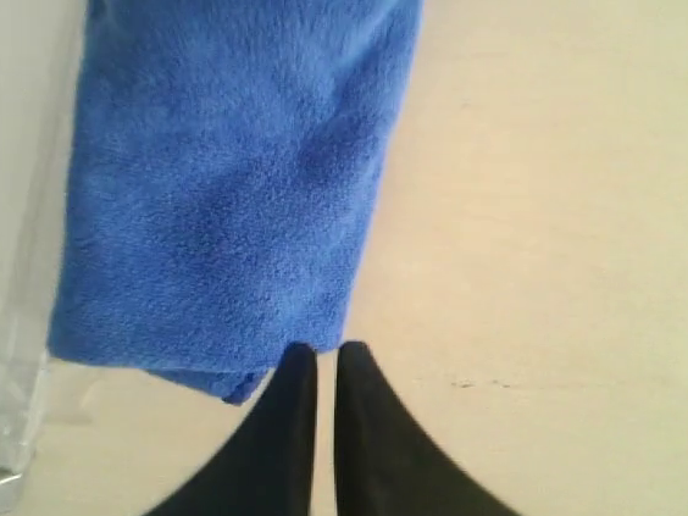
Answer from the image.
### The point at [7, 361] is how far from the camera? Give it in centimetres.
Roughly 19.3 centimetres

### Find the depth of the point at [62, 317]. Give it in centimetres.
Roughly 16.0 centimetres

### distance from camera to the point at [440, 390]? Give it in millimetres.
Roughly 219 millimetres

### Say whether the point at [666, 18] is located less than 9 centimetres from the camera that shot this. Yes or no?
No

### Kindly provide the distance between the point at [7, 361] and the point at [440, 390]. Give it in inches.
Roughly 5.7 inches

